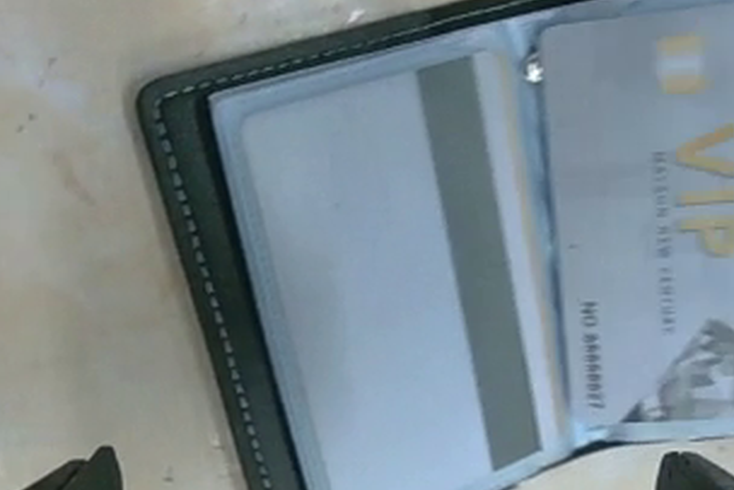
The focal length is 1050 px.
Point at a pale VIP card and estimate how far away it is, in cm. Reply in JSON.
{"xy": [684, 90], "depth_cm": 20.3}
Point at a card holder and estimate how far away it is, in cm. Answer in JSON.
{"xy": [568, 201], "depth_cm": 21.3}
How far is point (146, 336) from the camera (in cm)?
19.6
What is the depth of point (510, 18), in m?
0.203
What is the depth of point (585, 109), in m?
0.208
